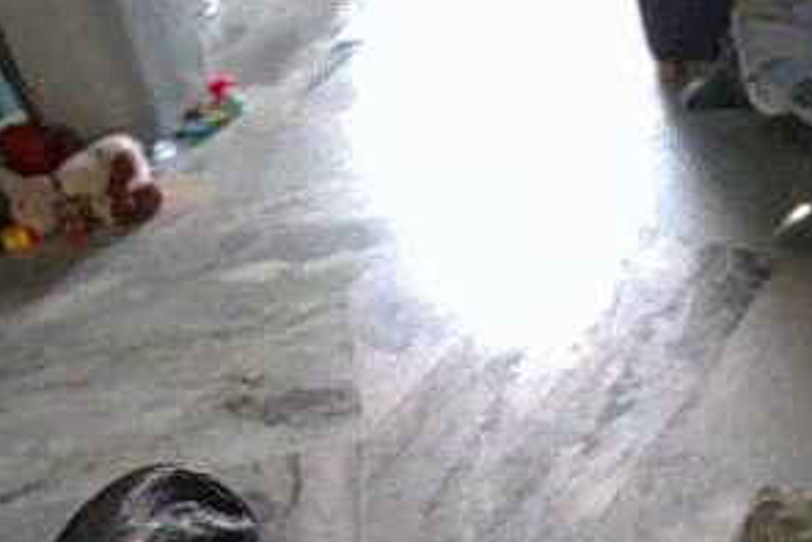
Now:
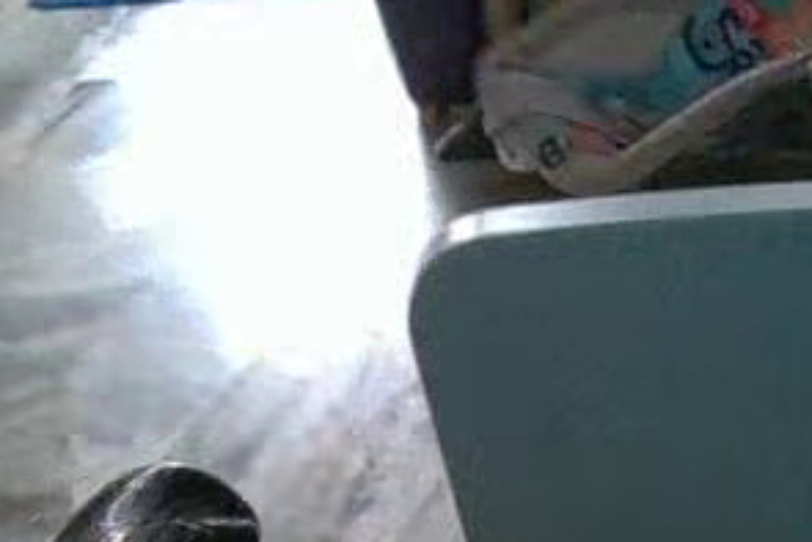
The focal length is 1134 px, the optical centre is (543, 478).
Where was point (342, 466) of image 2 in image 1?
[601, 375]
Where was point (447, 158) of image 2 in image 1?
[693, 107]
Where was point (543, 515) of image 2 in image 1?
out of view
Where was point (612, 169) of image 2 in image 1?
out of view
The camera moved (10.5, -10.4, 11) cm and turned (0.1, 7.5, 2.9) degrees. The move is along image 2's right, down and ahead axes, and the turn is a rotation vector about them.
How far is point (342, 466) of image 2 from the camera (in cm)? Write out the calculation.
Match in image 1: (601, 375)
Lens distortion: small
With the camera's turn undone = (601, 375) rotated by (-0.1, -7.5, -2.9) degrees = (447, 378)
Shift in x = 447 − 342 = 105 px
Pixels from centre = 447 − 543 = -96 px
Depth = (focal length × move right − pixels from centre × move ahead) ÷ shift = (1134 × 10.5 − (-96) × 11) ÷ 105 = (11907 − (-1056)) ÷ 105 = 12963 ÷ 105 = 123.5 cm
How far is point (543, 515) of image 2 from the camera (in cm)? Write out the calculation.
Match in image 1: out of view, so can't triangulate
Depth ≈ 46.2 cm
